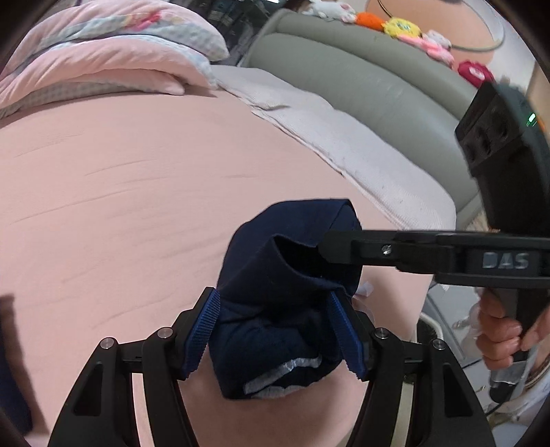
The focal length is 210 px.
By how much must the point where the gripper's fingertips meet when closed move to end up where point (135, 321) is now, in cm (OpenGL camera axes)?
(-12.2, -4.2, -2.2)

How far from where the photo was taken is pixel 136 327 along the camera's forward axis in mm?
149

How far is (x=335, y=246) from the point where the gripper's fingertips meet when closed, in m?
0.053

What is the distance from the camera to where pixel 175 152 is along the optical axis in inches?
13.28

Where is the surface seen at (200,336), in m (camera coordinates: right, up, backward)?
(-0.035, -0.050, -0.094)

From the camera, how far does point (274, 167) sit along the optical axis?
425mm

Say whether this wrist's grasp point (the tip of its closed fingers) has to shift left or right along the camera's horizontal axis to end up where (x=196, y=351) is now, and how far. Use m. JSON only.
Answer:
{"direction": "left", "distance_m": 0.035}

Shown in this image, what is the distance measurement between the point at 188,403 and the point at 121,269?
0.467ft

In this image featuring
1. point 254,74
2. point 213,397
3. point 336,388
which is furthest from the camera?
point 254,74

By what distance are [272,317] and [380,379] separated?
0.298 ft

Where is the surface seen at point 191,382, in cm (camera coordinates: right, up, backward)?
(-6.7, -12.3, -13.9)

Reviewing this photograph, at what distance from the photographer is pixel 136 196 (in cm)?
24.1

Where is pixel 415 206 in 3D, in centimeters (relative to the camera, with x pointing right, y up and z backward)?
(39.6, 8.1, -49.0)

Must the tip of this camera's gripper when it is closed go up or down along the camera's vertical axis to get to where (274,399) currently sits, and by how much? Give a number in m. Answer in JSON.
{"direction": "down", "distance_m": 0.113}

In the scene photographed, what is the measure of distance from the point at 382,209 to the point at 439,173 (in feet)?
1.616

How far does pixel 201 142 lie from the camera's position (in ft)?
1.283

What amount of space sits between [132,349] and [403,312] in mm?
362

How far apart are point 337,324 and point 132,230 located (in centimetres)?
22.8

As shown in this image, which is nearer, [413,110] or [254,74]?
[413,110]

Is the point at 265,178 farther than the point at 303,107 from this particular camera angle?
No

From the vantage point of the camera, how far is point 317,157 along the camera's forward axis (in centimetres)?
57.0

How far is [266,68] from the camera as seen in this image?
1094 mm

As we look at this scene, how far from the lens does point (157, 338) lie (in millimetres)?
76

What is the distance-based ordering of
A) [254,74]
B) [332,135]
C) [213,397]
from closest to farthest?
[213,397], [332,135], [254,74]

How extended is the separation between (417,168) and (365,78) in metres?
0.512

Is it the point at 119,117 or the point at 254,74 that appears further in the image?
the point at 254,74

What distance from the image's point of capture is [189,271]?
21.0cm
